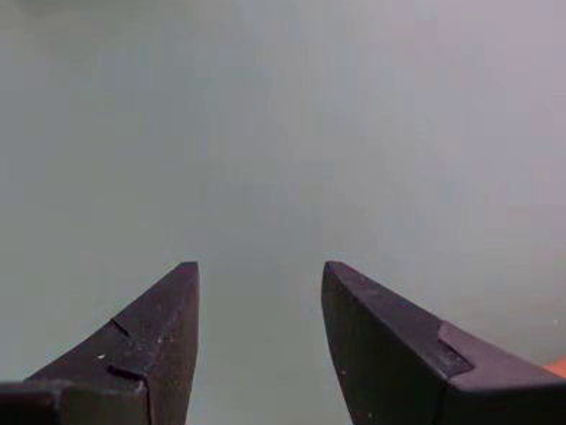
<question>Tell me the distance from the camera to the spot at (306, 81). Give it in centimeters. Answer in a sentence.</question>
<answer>From where the picture was taken, the spot at (306, 81) is about 27.1 cm away.</answer>
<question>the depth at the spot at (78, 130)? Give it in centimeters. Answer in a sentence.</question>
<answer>From where the picture was taken, the spot at (78, 130) is about 24.3 cm away.</answer>
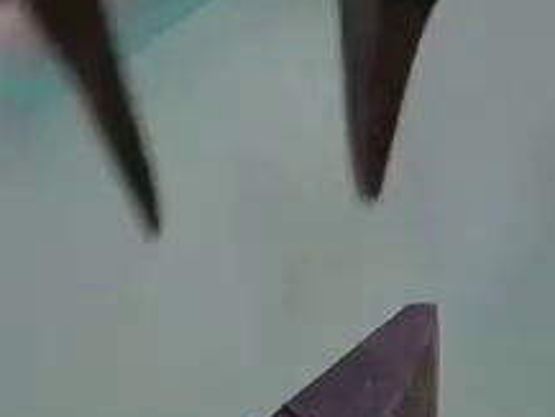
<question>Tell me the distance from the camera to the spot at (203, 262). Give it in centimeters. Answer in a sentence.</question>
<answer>From where the picture was taken, the spot at (203, 262) is about 32.7 cm away.</answer>
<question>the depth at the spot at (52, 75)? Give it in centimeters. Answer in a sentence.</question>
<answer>From where the picture was taken, the spot at (52, 75) is about 44.0 cm away.</answer>
